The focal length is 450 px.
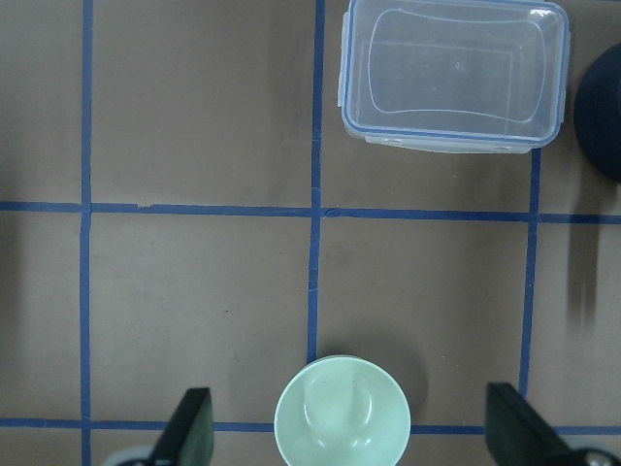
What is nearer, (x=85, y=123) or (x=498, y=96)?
(x=498, y=96)

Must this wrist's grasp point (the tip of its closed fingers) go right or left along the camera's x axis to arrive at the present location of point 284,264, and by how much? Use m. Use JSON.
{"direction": "left", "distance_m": 0.042}

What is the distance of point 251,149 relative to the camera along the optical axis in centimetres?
47.8

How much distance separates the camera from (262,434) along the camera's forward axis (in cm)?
49.6

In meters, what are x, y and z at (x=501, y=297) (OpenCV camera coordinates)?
(0.206, 0.070, 0.493)

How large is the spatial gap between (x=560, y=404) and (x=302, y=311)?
306 mm

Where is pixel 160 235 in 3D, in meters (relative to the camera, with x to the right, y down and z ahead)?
(-0.162, 0.003, 0.480)

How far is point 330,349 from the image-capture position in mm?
492

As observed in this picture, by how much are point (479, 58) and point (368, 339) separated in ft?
1.012

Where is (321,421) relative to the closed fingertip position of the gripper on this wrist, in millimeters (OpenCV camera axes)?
(-2, 147, 328)

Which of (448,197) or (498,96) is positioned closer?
(498,96)

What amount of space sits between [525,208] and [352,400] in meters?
0.280

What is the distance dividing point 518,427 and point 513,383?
16.83 inches

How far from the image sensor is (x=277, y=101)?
476mm

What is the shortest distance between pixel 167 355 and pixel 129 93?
0.922ft

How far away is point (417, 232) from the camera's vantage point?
19.18 inches

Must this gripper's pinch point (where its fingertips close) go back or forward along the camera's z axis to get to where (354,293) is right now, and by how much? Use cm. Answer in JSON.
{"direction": "forward", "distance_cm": 32.9}

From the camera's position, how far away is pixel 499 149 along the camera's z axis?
418 millimetres

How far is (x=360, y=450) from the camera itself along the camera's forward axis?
1.564 ft

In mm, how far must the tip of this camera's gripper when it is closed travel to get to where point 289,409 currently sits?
327

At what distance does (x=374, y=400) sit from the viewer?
0.483m

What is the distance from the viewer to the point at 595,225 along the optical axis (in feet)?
1.609

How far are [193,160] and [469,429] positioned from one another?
42.1cm

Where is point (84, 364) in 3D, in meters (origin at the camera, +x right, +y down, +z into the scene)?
(-0.246, 0.142, 0.486)
